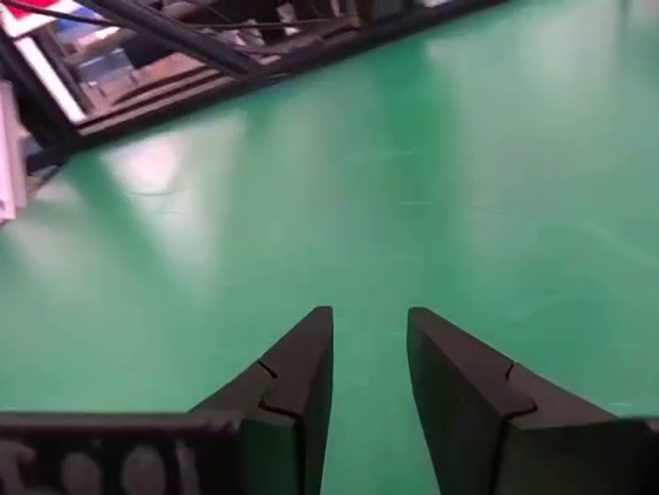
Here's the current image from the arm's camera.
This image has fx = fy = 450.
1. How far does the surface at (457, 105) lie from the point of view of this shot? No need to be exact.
260 mm
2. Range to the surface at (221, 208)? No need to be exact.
260 mm
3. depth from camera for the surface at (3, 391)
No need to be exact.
198 mm
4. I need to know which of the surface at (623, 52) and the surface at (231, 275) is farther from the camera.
the surface at (623, 52)
